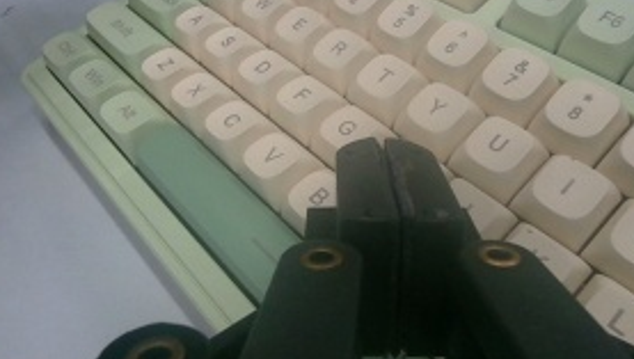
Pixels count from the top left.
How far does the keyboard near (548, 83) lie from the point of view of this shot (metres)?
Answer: 0.120 metres
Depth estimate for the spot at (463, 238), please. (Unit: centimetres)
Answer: 7.8 centimetres
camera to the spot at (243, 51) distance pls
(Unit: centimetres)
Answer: 15.6 centimetres
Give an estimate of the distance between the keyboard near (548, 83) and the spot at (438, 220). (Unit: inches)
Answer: 2.6 inches
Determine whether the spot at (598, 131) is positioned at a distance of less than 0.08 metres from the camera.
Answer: no
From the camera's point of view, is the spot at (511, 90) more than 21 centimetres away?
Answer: no
